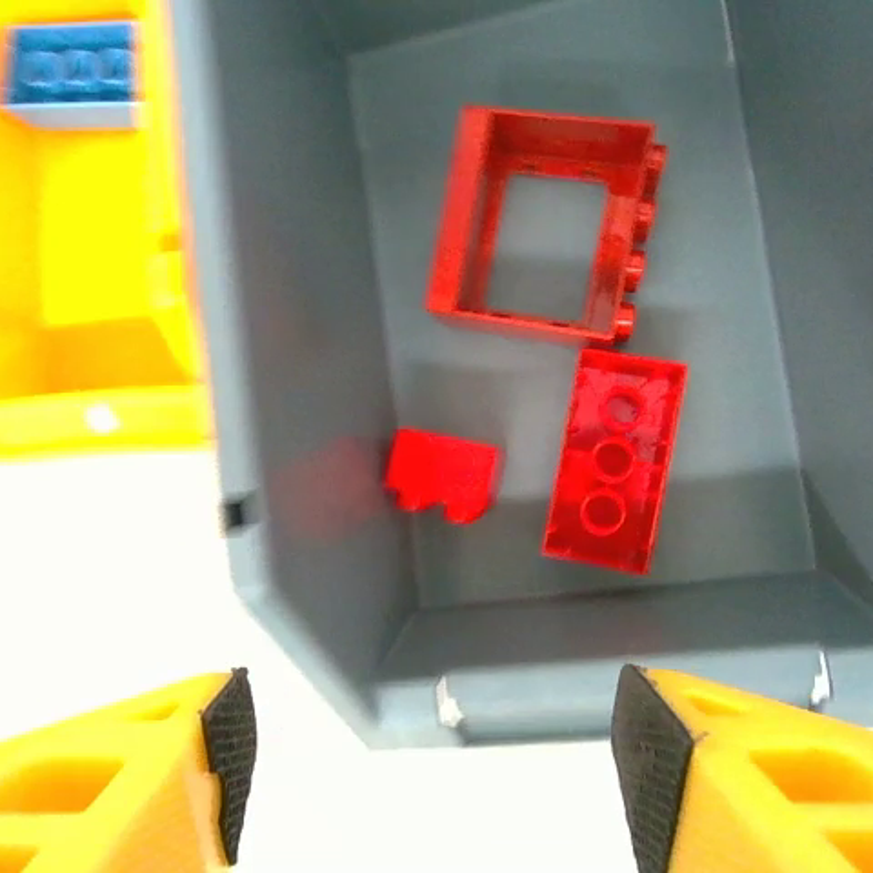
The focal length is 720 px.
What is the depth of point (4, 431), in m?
0.253
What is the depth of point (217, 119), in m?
0.151
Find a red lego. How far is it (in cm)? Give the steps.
Location: (624, 395)
Endpoints: (595, 562), (635, 356)
Size in pixels = √((635 − 595)² + (562 − 356)²) = 210 px
Real size ≈ 6.3 cm
Distance = focal length × real size ÷ size in pixels = 720 × 6.3 ÷ 210 = 21.6 cm
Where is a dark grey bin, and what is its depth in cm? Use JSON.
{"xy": [826, 282], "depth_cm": 18.2}
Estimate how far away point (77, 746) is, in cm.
7.0
